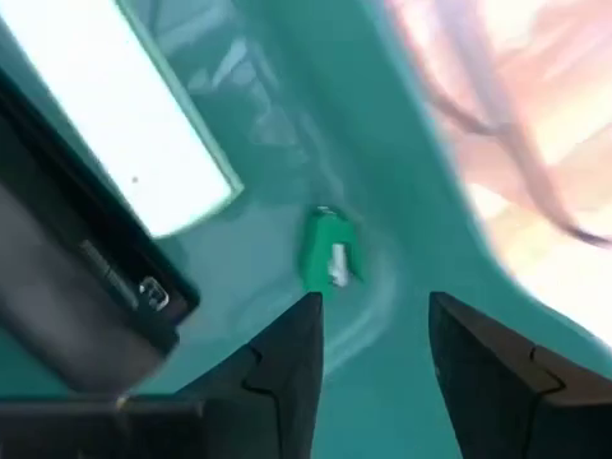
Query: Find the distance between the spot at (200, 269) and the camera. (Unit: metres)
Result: 0.184 metres
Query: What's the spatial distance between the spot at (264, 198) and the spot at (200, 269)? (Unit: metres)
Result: 0.042 metres
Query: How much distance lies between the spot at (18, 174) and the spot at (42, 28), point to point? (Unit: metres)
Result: 0.040 metres
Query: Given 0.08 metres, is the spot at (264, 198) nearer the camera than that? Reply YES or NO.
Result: NO
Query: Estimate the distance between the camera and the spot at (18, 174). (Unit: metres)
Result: 0.121 metres
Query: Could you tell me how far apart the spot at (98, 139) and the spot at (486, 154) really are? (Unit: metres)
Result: 0.168 metres
